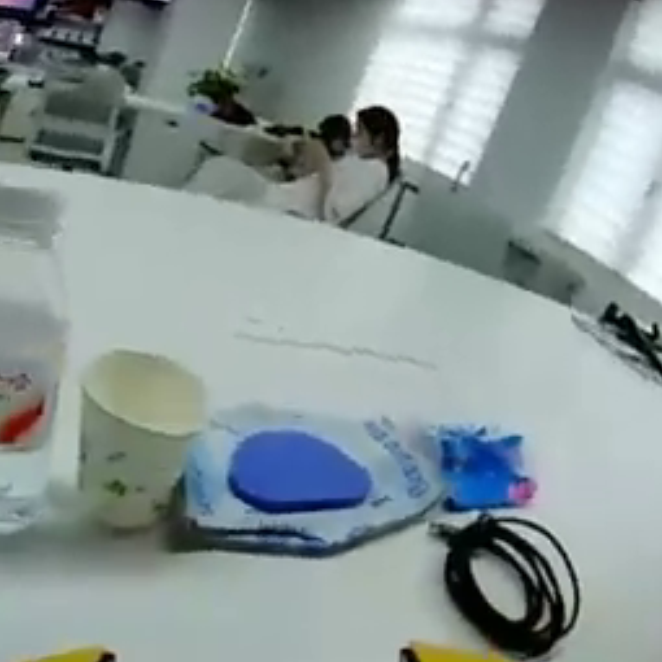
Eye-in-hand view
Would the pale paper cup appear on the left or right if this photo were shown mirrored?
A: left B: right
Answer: B
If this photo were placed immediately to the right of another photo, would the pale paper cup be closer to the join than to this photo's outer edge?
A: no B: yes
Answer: B
